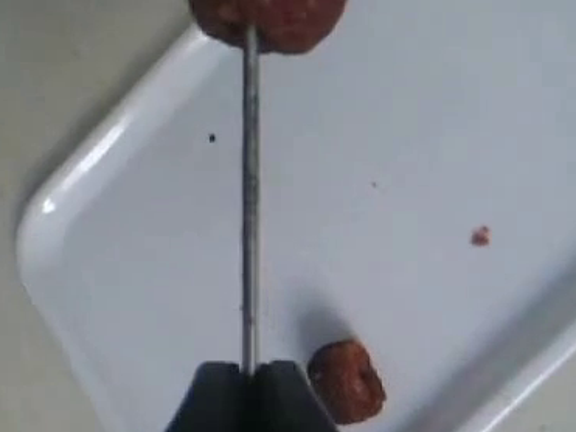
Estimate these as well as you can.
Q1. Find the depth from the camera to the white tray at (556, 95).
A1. 260 mm.

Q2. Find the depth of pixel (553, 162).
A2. 254 mm.

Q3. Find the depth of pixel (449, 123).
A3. 272 mm.

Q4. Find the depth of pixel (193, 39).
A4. 319 mm.

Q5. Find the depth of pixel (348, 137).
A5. 286 mm.

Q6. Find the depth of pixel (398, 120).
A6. 280 mm.

